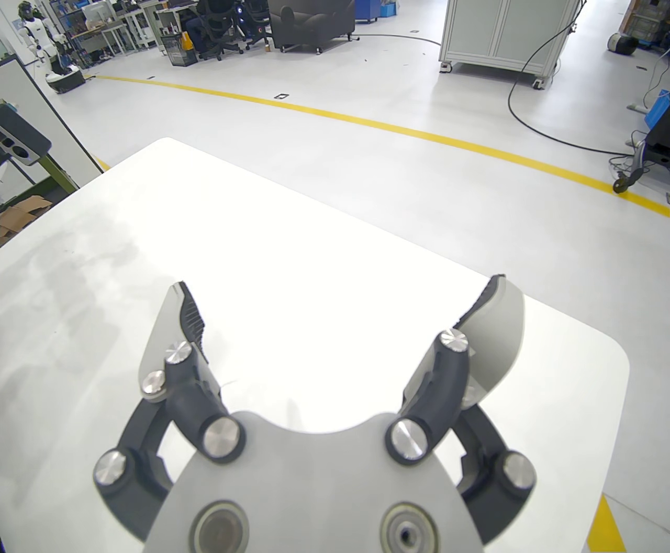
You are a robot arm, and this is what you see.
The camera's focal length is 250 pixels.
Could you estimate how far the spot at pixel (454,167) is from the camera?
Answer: 142.1 cm.
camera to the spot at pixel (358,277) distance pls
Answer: 34.1 cm.
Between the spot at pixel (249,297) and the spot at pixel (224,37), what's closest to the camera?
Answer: The spot at pixel (249,297).
